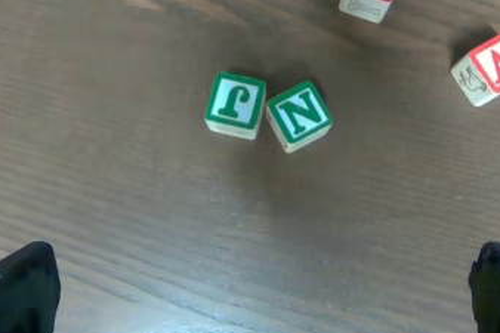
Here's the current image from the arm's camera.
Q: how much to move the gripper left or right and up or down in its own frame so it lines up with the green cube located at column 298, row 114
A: Right by 22 millimeters, down by 55 millimeters.
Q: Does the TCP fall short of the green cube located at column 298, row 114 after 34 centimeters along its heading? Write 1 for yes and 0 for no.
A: 0
